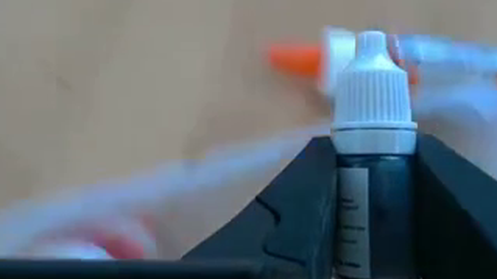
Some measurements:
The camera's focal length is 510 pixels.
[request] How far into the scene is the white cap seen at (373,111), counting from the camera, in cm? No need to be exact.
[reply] 10 cm
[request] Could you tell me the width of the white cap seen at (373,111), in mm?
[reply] 14 mm
